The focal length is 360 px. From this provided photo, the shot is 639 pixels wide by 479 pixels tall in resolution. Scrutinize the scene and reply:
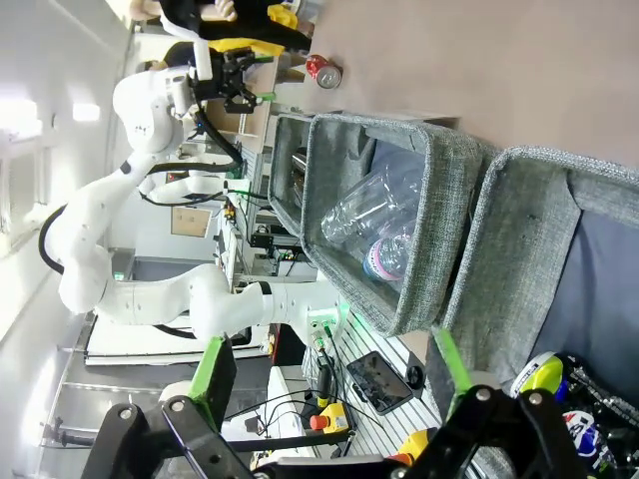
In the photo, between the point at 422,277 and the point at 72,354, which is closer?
the point at 422,277

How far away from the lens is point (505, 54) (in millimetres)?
312

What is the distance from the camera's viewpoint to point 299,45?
3.611 ft

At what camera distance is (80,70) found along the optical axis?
286.0 cm

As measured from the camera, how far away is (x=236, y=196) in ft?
7.615

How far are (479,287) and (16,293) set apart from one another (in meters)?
3.029

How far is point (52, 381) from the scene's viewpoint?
265.7cm

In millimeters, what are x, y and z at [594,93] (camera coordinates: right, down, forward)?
(228, -127, 221)

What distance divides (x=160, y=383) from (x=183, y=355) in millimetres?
393

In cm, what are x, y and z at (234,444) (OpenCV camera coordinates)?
(-16.1, 37.0, 59.1)

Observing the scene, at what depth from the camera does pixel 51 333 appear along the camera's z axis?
2.767 meters

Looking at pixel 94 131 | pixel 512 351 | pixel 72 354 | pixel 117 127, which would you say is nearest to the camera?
pixel 512 351

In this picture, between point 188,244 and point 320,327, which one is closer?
point 320,327

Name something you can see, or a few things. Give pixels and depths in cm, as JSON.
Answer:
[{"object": "dark can", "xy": [577, 417], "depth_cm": 18.2}]

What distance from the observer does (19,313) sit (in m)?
2.150

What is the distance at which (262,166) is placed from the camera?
2193mm

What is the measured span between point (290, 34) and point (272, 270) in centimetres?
184.5

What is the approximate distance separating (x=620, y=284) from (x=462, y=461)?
22.5cm
